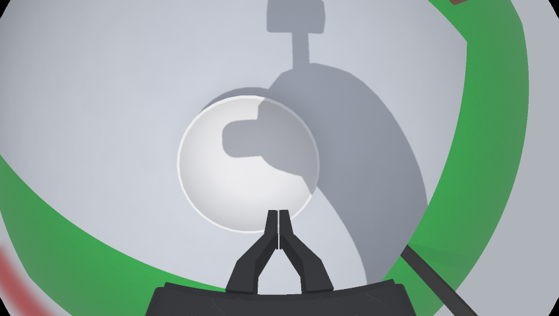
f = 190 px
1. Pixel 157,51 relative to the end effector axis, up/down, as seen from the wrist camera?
up: 13.2 centimeters
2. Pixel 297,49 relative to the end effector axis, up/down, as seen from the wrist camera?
up: 12.1 centimeters
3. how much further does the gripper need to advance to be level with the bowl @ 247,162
9.3 centimeters
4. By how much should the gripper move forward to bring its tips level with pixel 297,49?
13.0 centimeters
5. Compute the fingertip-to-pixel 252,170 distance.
9.7 centimeters
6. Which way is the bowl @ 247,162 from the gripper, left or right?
left
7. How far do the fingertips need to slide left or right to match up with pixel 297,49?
right: 2.3 centimeters
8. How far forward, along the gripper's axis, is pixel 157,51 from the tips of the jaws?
11.4 centimeters
